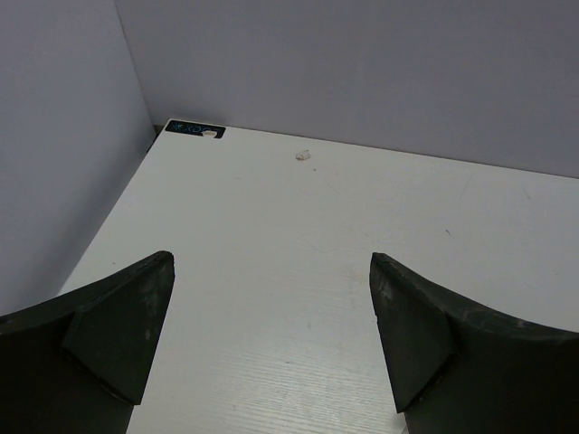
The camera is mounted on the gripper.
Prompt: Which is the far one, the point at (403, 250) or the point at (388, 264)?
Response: point at (403, 250)

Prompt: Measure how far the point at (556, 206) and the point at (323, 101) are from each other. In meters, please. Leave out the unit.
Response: 0.417

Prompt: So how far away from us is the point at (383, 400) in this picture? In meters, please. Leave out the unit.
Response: 0.383

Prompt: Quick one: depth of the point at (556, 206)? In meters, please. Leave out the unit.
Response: 0.569

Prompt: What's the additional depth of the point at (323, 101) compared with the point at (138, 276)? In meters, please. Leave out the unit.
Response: 0.478

